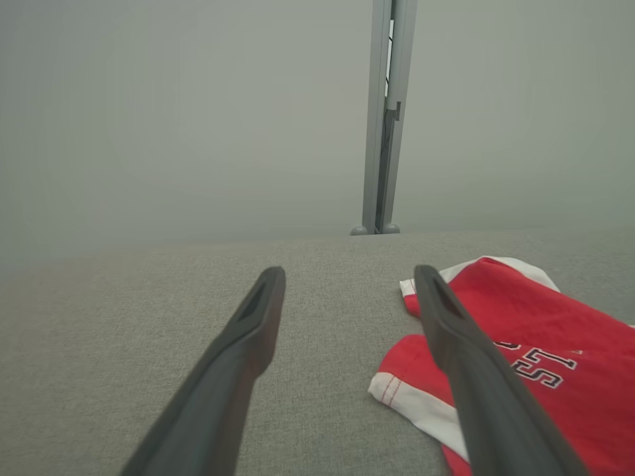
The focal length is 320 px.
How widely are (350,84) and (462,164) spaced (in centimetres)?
29.1

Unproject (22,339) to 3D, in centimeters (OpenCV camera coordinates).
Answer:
(-25.0, 8.7, 28.9)

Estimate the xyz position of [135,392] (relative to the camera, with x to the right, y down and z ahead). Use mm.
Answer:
(-124, 106, 228)

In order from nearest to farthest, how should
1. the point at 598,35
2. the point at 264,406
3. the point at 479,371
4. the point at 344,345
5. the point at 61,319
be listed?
the point at 479,371, the point at 264,406, the point at 344,345, the point at 61,319, the point at 598,35

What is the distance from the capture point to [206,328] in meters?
0.279

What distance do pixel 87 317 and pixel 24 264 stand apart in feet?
2.120

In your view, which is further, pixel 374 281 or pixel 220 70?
pixel 220 70

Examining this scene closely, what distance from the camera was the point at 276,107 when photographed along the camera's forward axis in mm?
619

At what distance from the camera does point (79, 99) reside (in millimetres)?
611

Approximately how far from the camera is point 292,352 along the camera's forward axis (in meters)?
0.249

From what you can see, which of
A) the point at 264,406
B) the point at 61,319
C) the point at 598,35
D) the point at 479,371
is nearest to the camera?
the point at 479,371

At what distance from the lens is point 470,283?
270mm

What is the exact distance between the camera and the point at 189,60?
58.2 centimetres

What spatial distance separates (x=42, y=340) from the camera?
0.930 ft

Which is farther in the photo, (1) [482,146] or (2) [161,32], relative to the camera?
(1) [482,146]

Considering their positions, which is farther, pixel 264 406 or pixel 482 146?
pixel 482 146

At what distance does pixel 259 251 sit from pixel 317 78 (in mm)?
365

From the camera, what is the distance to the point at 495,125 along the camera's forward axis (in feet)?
2.090

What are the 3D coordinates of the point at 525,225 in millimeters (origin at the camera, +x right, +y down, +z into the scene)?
(517, -32, 748)

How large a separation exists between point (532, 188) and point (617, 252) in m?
0.376

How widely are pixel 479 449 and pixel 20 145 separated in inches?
33.78

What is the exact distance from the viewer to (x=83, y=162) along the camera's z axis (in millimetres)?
667

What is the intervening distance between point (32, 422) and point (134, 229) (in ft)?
1.901
